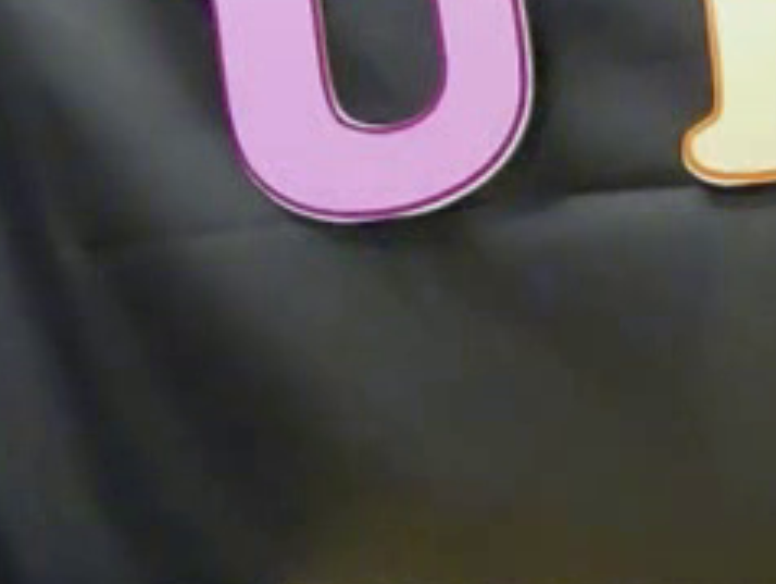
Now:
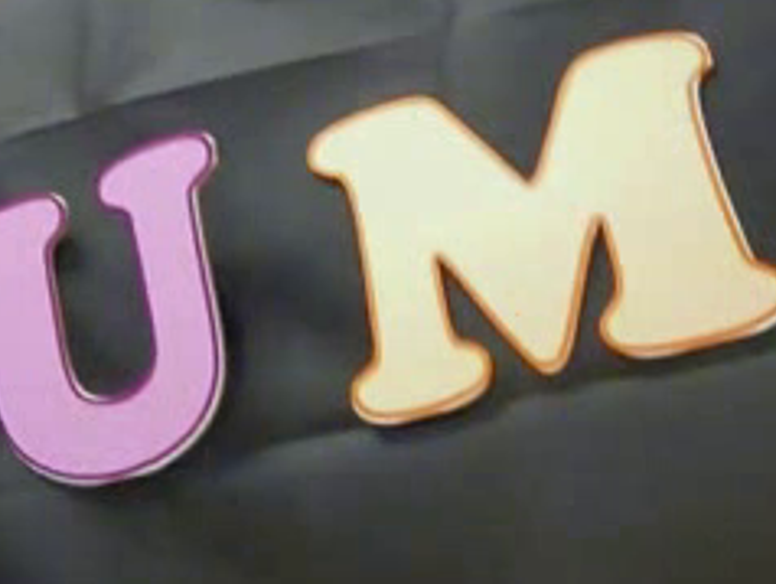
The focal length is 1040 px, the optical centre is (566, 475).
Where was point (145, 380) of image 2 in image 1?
[427, 108]
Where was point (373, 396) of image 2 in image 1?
[707, 150]
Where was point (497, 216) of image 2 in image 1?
out of view
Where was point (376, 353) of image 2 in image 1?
[716, 103]
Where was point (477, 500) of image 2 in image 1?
out of view
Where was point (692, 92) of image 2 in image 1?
out of view
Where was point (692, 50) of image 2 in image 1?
out of view
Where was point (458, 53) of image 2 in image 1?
out of view
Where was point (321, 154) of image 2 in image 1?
out of view
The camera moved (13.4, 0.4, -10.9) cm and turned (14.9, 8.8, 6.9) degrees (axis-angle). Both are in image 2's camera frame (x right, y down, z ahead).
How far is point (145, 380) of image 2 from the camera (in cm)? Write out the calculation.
In image 1: (427, 108)
Lens distortion: too large to triangulate
Estimated depth ≈ 89.8 cm
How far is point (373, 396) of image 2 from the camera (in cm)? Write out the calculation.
In image 1: (707, 150)
Lens distortion: too large to triangulate
Estimated depth ≈ 88.2 cm
